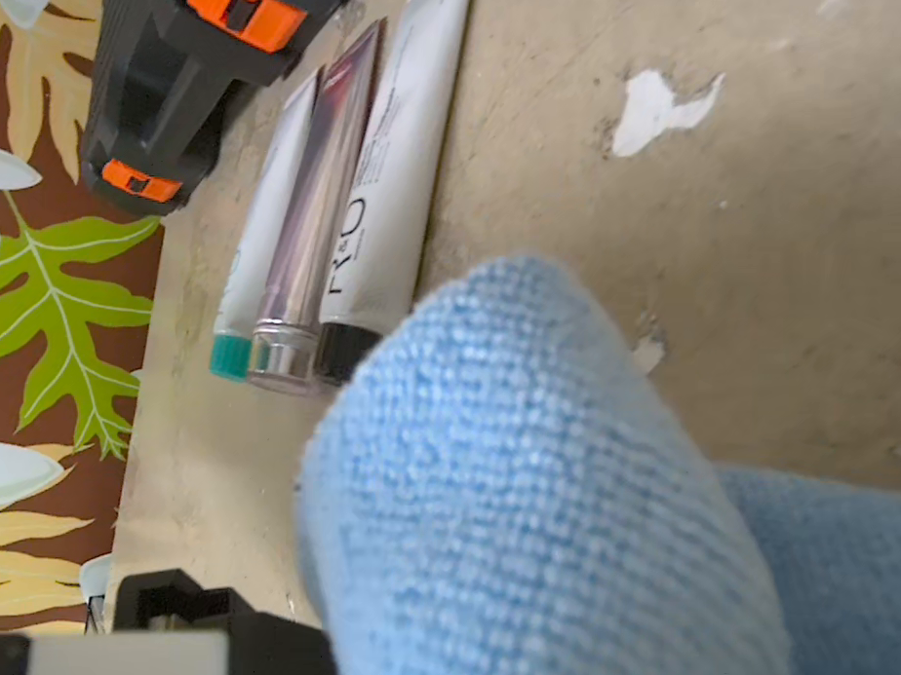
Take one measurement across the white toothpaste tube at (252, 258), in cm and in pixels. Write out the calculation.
Physical size: about 15.7 cm
Opposite edges: (223, 376), (296, 90)
Size in pixels = sqrt((296 - 223)^2 + (376 - 90)^2) = 295 px
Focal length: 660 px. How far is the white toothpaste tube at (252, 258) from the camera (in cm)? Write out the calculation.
Distance = focal length * physical size / size in pixels = 660 * 15.7 / 295 = 35.1 cm
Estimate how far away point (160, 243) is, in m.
0.677
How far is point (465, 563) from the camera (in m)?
0.062
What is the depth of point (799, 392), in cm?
13.1
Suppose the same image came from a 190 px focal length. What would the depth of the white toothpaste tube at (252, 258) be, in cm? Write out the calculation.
Distance = focal length * physical size / size in pixels = 190 * 15.7 / 295 = 10.1 cm
